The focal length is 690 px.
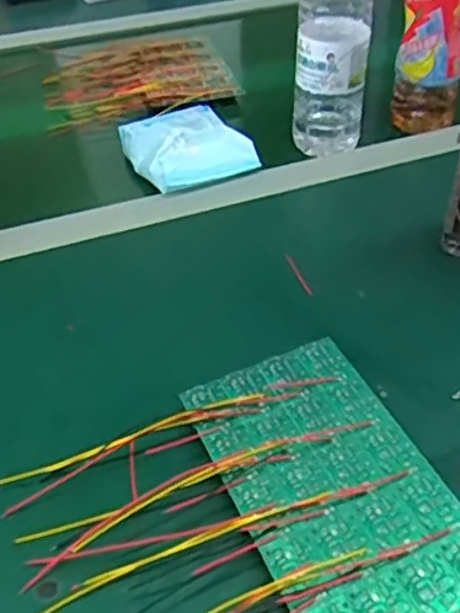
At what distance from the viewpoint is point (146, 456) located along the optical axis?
1.287ft

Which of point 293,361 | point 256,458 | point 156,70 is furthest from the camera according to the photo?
point 156,70

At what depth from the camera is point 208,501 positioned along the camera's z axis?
0.364m

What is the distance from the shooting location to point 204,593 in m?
0.335

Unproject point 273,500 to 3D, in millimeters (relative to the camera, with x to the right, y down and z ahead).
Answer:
(22, 98, 359)

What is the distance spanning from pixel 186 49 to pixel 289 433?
1.850 ft

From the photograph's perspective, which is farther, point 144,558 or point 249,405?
point 249,405

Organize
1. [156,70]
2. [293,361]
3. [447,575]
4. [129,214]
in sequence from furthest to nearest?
[156,70]
[129,214]
[293,361]
[447,575]

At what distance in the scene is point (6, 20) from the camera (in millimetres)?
1025

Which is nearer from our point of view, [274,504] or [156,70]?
[274,504]

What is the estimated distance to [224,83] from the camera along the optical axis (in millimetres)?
741

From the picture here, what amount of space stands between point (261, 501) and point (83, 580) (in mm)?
94

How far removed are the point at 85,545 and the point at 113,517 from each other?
0.062 feet

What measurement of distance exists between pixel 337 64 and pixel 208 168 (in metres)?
0.143

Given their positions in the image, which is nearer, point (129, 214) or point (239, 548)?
point (239, 548)

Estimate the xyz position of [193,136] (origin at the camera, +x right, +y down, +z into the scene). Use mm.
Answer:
(-32, -152, 606)

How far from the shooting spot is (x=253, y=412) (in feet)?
1.309

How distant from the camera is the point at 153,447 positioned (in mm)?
394

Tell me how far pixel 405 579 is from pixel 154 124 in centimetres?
43.2

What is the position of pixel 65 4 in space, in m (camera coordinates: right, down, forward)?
(-0.248, -0.456, 1.018)

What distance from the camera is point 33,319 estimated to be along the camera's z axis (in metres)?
0.481

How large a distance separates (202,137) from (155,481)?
335 mm

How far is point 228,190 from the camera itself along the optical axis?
599mm
